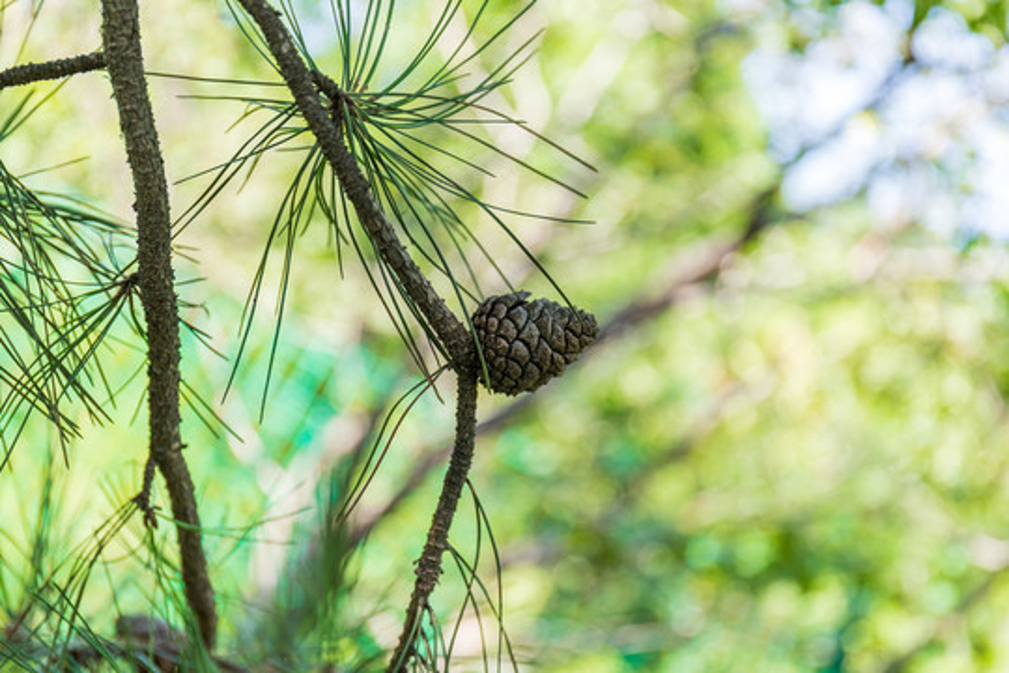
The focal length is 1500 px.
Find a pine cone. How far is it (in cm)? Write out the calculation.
Pixel: (529, 341)
Edges: (481, 346), (596, 329)
Size in pixels = sqrt((596 - 481)^2 + (346 - 329)^2) = 116 px
Actual size: about 4.8 cm
Distance = focal length * actual size / size in pixels = 1500 * 4.8 / 116 = 62.1 cm
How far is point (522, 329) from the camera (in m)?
0.609
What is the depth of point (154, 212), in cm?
60.6
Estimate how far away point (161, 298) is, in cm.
63.1
